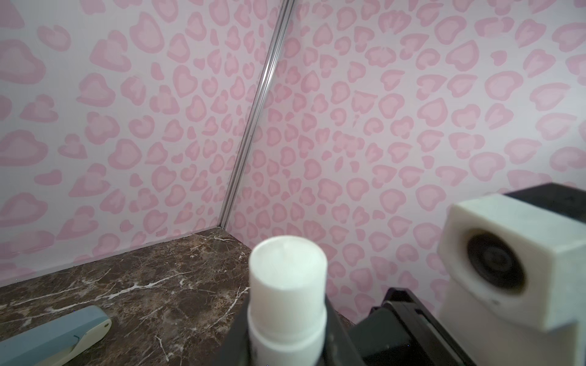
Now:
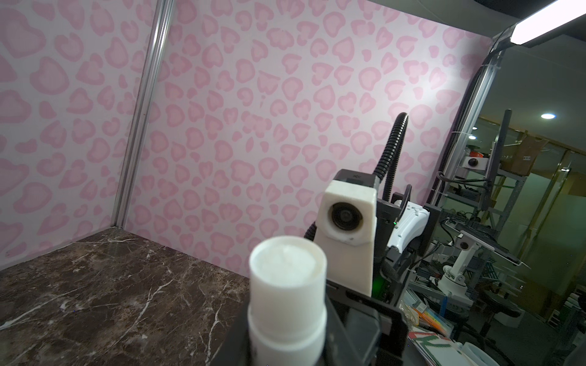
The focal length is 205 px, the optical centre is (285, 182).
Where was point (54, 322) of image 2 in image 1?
[175, 293]
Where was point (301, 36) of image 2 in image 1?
[406, 49]
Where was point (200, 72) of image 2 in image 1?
[299, 98]
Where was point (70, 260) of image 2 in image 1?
[189, 247]
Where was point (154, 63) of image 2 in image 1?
[263, 93]
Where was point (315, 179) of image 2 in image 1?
[415, 206]
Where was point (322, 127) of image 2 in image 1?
[426, 147]
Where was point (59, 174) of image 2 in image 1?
[191, 180]
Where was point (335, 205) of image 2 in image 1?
[477, 234]
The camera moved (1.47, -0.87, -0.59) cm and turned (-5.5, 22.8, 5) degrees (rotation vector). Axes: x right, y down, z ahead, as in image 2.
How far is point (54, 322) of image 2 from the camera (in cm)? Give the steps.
In image 1: (175, 293)
Lens distortion: small, but non-square pixels can throw off triangulation
Estimated depth ≈ 37.9 cm
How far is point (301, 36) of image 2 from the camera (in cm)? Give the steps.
In image 1: (406, 49)
Lens distortion: small, but non-square pixels can throw off triangulation
Estimated depth ≈ 67.7 cm
